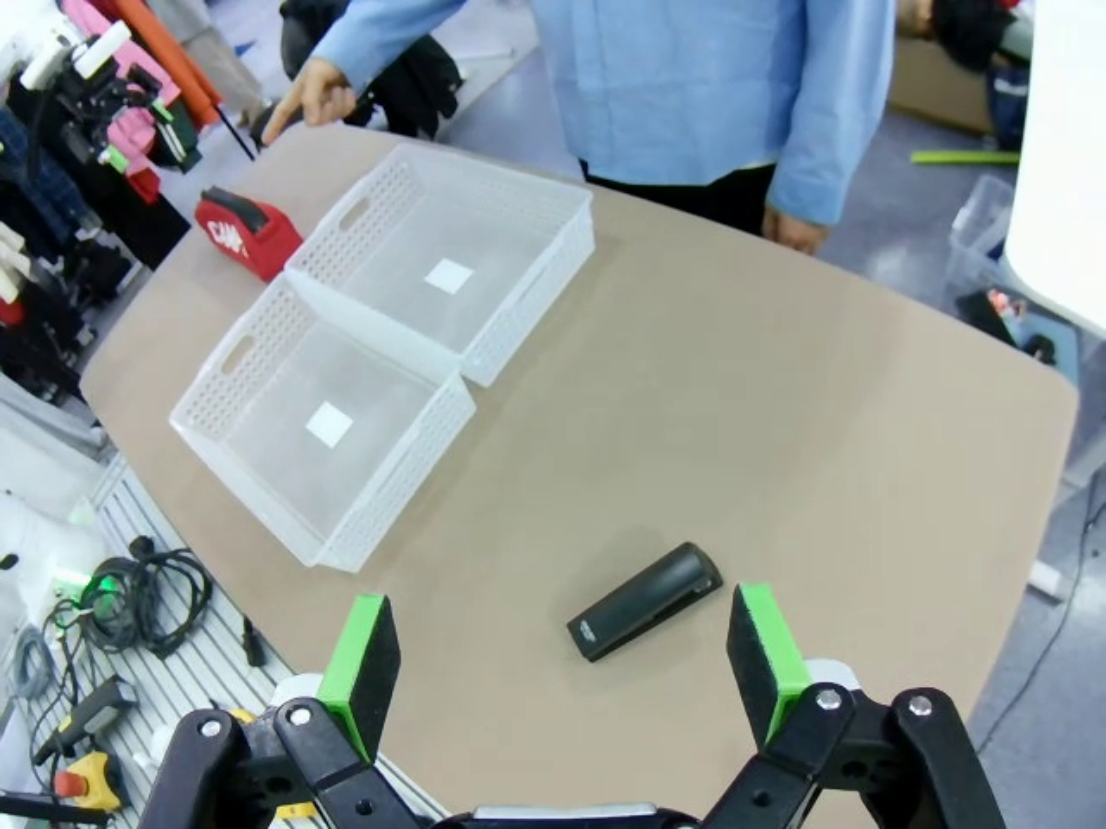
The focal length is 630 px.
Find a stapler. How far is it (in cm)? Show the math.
Location: (643, 601)
Edges: (578, 647), (711, 558)
Size in pixels = √((711 − 578)² + (647 − 558)²) = 160 px
Real size ≈ 11.6 cm
Depth = focal length × real size ÷ size in pixels = 630 × 11.6 ÷ 160 = 45.7 cm
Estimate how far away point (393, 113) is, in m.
2.15
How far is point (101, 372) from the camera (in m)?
0.81
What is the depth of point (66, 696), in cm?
69.3
